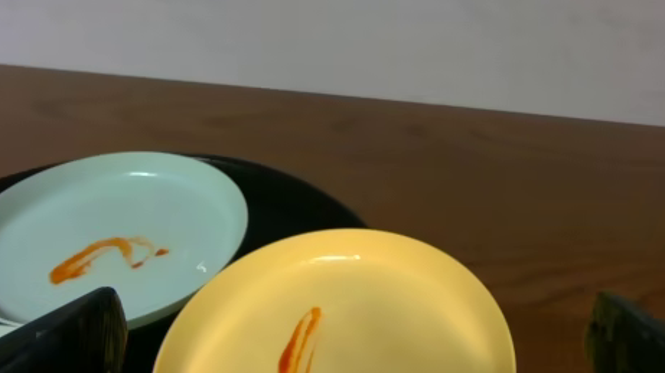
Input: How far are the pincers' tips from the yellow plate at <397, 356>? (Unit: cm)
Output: roughly 18.5 cm
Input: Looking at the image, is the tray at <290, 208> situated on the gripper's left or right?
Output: left
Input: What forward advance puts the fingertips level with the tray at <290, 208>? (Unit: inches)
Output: roughly 10.3 in
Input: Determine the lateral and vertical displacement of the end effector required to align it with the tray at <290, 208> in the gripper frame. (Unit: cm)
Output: 5.0 cm to the left, 12.3 cm down
